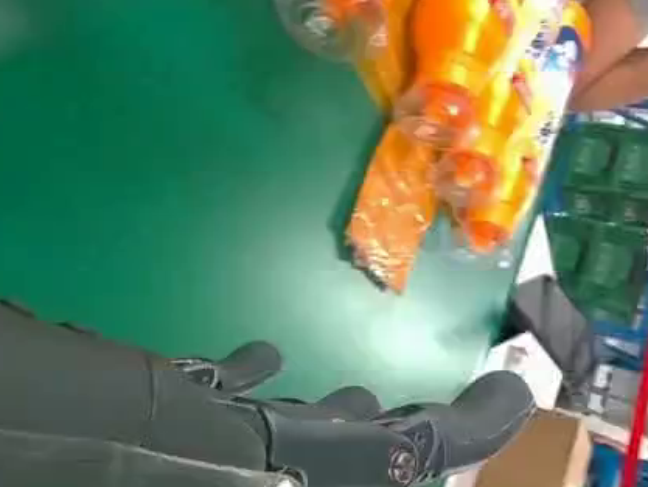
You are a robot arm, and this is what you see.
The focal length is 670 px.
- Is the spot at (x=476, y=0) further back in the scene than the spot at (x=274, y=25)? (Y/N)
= Y
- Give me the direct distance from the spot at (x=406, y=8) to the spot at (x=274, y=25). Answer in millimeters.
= 157
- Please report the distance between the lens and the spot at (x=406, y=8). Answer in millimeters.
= 501
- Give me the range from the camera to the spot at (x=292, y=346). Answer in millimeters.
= 475
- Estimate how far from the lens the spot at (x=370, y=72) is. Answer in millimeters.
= 480
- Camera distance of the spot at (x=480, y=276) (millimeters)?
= 801
